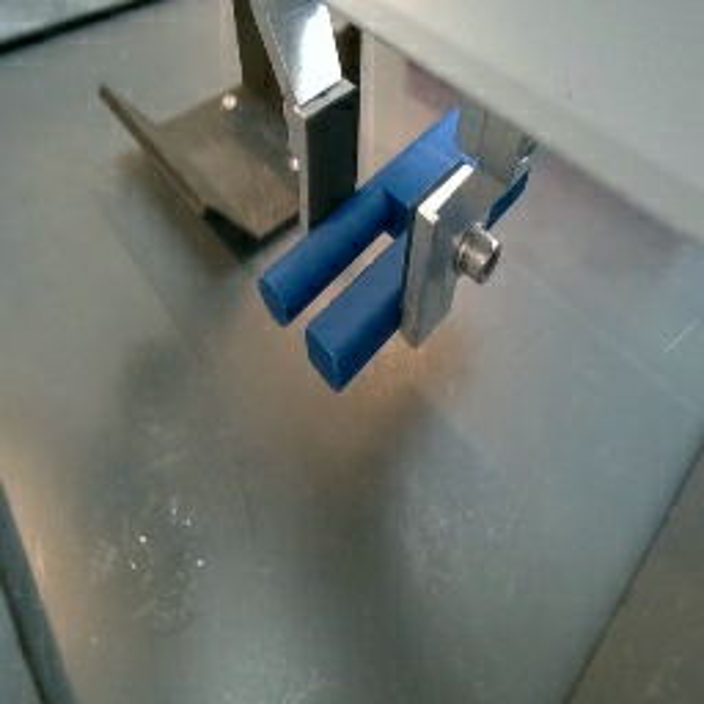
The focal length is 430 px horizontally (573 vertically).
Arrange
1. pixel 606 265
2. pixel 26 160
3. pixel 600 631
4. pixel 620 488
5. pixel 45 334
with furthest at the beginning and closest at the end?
pixel 26 160 → pixel 606 265 → pixel 45 334 → pixel 620 488 → pixel 600 631

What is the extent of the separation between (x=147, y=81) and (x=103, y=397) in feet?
0.76

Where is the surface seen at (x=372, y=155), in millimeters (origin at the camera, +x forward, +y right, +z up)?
(290, 19, 101)

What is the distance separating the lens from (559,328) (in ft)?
0.72

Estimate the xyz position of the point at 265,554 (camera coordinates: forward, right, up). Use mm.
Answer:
(163, -30, -57)

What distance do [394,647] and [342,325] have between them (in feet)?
0.29

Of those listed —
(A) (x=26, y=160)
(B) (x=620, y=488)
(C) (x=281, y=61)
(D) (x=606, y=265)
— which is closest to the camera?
(C) (x=281, y=61)

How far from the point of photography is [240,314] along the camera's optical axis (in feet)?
0.72

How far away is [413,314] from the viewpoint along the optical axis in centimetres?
12.2

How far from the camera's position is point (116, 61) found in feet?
1.16

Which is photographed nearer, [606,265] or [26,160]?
[606,265]

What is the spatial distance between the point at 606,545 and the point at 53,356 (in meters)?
0.25

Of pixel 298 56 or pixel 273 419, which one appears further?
pixel 273 419

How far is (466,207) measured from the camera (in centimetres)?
10.5

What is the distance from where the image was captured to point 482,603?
155 mm

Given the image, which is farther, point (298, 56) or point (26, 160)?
point (26, 160)

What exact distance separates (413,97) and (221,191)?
6.42 inches

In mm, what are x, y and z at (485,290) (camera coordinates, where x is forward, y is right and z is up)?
(231, 76, 26)

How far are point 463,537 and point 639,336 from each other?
13.0 centimetres

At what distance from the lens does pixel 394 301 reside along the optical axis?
0.13m

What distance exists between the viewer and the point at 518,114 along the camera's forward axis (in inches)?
2.39

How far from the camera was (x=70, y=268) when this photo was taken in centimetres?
23.6

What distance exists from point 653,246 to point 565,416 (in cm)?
12.1
